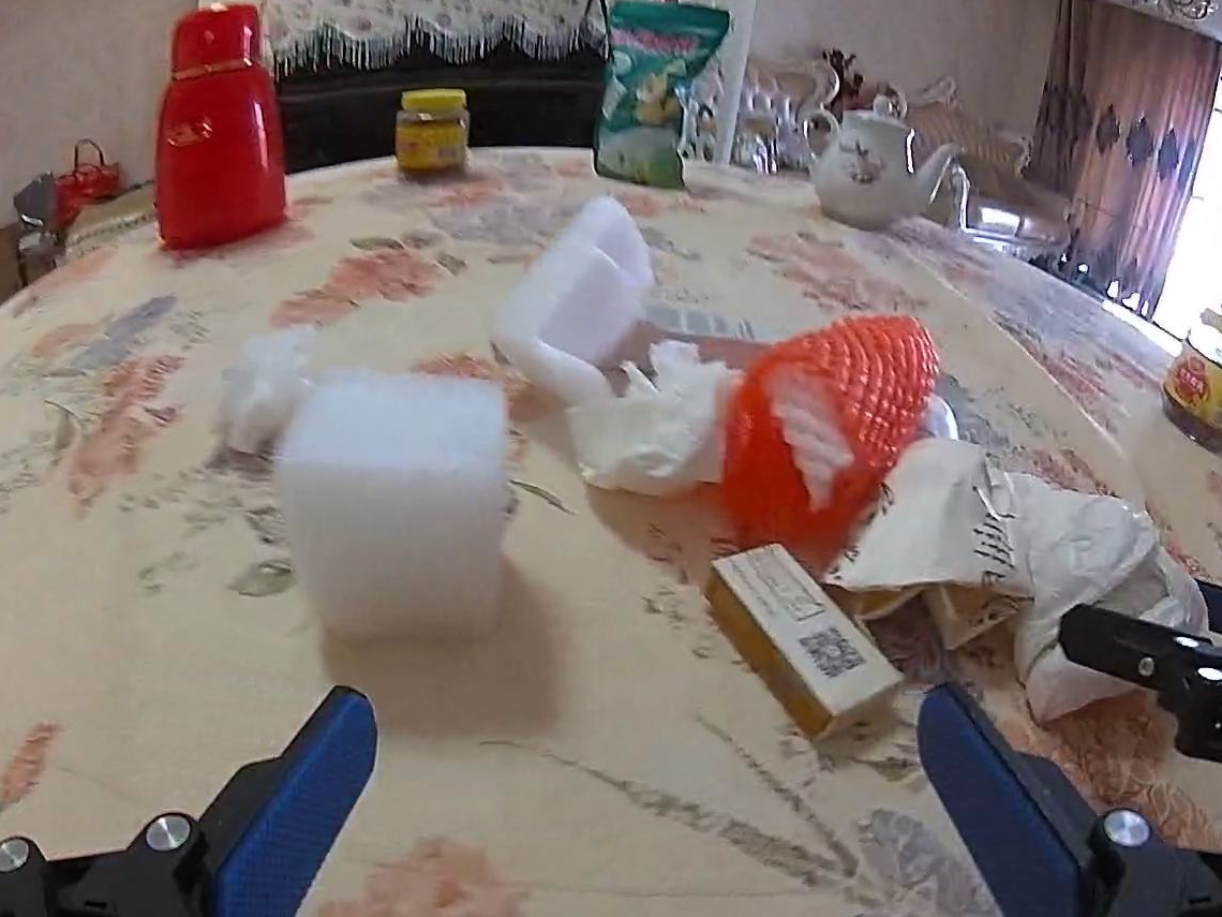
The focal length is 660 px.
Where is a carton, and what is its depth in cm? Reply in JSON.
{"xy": [801, 639], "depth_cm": 19.2}
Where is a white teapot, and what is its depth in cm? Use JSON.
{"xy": [870, 160], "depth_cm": 67.1}
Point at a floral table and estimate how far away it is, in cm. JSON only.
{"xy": [542, 874], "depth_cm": 14.3}
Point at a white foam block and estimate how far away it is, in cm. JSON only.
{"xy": [395, 508], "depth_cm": 16.0}
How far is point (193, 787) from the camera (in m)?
0.139
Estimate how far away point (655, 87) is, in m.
0.664
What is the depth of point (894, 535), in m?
0.206
